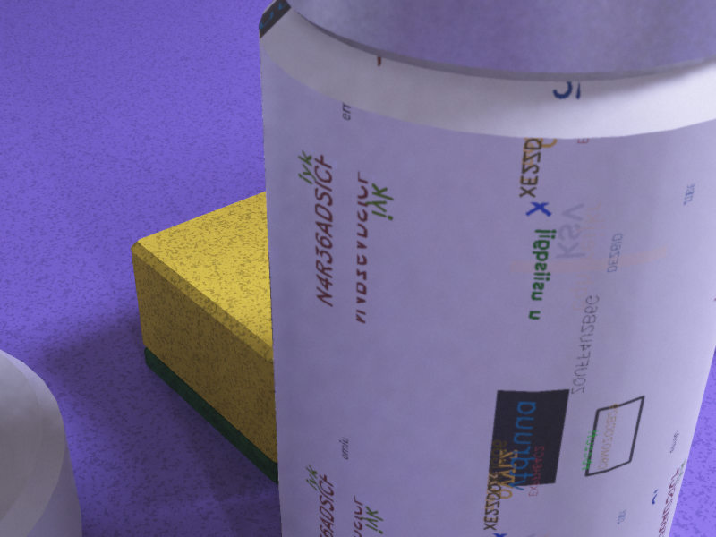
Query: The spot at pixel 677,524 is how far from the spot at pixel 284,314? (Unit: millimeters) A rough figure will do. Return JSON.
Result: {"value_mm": 126}
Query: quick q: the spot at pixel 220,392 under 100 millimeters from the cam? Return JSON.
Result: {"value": false}
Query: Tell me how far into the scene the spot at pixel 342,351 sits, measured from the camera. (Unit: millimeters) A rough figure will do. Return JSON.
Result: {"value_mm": 153}
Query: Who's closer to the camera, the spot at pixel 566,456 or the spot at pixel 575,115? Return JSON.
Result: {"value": "spot at pixel 575,115"}
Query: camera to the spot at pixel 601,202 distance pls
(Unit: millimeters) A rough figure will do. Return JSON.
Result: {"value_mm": 129}
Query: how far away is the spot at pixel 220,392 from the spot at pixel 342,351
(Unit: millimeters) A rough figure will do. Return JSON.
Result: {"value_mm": 109}
